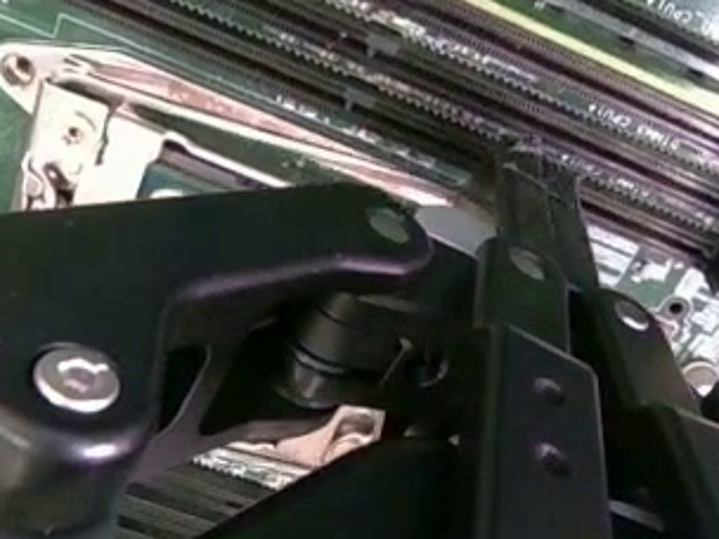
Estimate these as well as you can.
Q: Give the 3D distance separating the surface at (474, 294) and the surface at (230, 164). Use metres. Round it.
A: 0.06
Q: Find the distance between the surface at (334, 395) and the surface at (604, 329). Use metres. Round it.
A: 0.04
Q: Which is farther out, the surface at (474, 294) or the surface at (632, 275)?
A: surface at (632, 275)
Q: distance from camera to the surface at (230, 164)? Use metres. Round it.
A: 0.16
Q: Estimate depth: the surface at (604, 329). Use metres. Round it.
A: 0.12
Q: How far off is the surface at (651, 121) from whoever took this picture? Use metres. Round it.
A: 0.15
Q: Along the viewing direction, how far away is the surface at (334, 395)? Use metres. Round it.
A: 0.11
